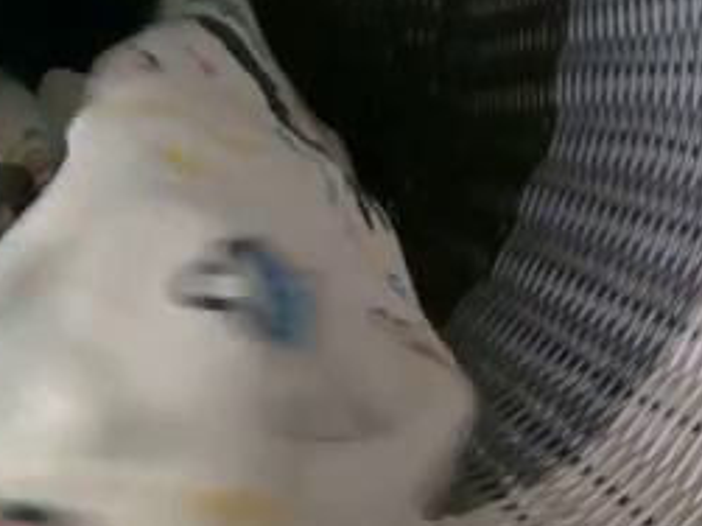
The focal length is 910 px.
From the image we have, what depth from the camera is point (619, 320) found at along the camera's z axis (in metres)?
0.396

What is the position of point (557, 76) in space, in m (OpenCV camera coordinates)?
(0.111, -0.099, 0.484)

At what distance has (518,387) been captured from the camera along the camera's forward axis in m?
0.418

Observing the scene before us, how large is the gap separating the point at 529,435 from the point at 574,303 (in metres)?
0.072

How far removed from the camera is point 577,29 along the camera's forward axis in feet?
1.555

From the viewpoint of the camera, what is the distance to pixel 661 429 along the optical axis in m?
0.344

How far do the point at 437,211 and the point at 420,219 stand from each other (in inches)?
0.48

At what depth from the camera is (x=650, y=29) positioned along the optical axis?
16.91 inches

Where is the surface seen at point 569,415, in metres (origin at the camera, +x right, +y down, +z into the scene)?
(0.095, 0.066, 0.384)

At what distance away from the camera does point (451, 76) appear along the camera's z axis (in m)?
0.529

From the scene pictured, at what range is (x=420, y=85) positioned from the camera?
1.779ft

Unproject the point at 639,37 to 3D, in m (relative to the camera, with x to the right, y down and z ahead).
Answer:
(0.140, -0.110, 0.435)

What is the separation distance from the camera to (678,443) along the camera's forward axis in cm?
33.4

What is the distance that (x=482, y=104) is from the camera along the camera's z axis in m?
0.515
